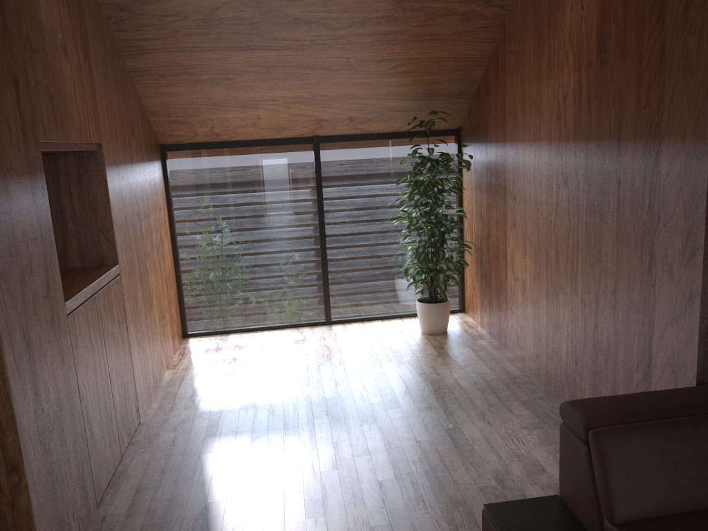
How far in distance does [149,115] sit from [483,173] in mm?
2438

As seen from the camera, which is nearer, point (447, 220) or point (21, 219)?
point (21, 219)

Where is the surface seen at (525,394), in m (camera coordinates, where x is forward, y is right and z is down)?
(3.57, 0.94, 0.73)

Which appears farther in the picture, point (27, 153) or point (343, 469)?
point (343, 469)

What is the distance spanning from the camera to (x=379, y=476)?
2.78m

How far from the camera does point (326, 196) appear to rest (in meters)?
4.99

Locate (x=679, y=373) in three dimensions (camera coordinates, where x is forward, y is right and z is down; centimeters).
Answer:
(239, 123, 40)

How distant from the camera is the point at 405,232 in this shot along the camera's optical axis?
4700mm

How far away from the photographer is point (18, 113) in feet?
7.13

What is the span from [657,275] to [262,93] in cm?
289

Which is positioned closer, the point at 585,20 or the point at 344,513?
the point at 344,513

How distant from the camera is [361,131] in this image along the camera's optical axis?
16.0ft

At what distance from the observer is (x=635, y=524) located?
1853 millimetres

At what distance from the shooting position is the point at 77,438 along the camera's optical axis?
249 centimetres

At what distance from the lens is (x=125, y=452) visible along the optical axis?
3.13 m

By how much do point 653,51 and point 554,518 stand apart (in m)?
1.79

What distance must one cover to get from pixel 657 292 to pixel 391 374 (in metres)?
1.90

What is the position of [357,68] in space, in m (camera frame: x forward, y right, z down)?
(4.13, -0.04, -1.35)

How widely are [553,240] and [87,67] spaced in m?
2.60

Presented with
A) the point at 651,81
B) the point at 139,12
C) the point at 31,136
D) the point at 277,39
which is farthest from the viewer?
the point at 277,39

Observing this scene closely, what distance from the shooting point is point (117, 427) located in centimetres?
305

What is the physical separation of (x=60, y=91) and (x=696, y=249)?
263 centimetres

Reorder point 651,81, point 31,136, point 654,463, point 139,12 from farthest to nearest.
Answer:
point 139,12, point 651,81, point 31,136, point 654,463
